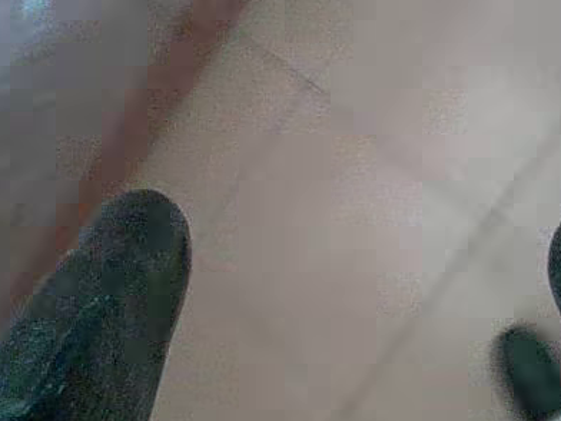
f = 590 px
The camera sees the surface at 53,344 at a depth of 6.6cm.
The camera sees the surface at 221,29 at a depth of 79.1cm.
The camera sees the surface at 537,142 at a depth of 64.1cm.
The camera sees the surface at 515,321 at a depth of 63.4cm.
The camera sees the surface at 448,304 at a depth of 66.1cm.
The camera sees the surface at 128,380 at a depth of 7.7cm.
